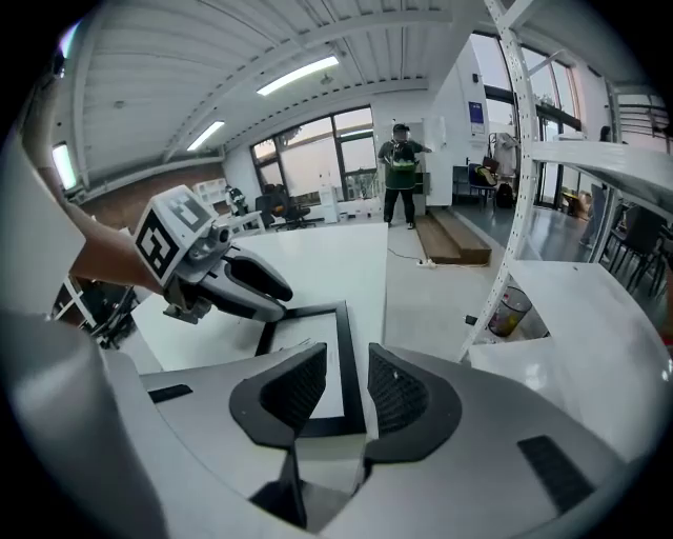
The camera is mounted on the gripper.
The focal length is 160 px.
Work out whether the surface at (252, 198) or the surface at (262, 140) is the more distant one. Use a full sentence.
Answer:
Seen from the camera, of the surface at (252, 198) and the surface at (262, 140) the further one is the surface at (252, 198).
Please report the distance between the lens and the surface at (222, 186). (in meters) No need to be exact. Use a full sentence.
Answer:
Looking through the camera, the surface at (222, 186) is about 3.9 m away.
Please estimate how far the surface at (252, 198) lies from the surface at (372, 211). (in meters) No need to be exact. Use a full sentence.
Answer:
The distance from the surface at (252, 198) to the surface at (372, 211) is 3.7 m.
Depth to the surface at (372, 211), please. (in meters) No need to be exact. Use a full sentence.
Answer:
The z-distance from the camera to the surface at (372, 211) is 3.5 m.
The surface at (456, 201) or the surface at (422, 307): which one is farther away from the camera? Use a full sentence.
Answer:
Of the two, the surface at (456, 201) and the surface at (422, 307), the farther is the surface at (456, 201).
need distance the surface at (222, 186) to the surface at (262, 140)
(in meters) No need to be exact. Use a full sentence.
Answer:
The Euclidean distance from the surface at (222, 186) to the surface at (262, 140) measures 1.9 m.
